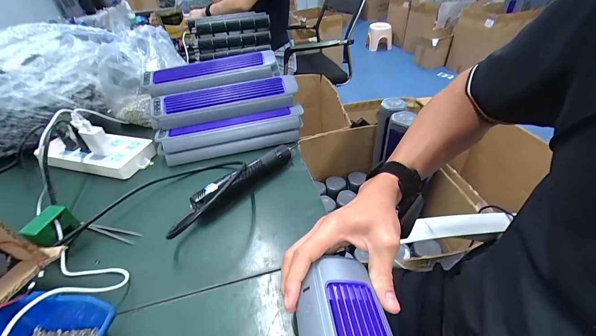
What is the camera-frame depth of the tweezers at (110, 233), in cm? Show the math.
Edges: (90, 225), (141, 236)
Real size across the line of sight: about 8.0 cm
Size in pixels = sqrt((141 - 90)^2 + (236 - 225)^2) = 52 px
Focal length: about 270 px
Distance from the camera = focal length * real size / size in pixels = 270 * 8.0 / 52 = 41.5 cm
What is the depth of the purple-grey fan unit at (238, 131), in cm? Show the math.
Edges: (157, 149), (302, 122)
Real size across the line of sight: about 30.8 cm
Size in pixels = sqrt((302 - 157)^2 + (149 - 122)^2) = 147 px
Distance from the camera = focal length * real size / size in pixels = 270 * 30.8 / 147 = 56.6 cm
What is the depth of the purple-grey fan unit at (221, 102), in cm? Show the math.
Edges: (146, 115), (298, 87)
Real size across the line of sight: about 32.9 cm
Size in pixels = sqrt((298 - 146)^2 + (115 - 87)^2) = 155 px
Distance from the camera = focal length * real size / size in pixels = 270 * 32.9 / 155 = 57.3 cm
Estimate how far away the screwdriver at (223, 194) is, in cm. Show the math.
Edges: (171, 228), (298, 145)
Real size across the line of sight: about 25.9 cm
Size in pixels = sqrt((298 - 171)^2 + (228 - 145)^2) = 152 px
Distance from the camera = focal length * real size / size in pixels = 270 * 25.9 / 152 = 46.0 cm
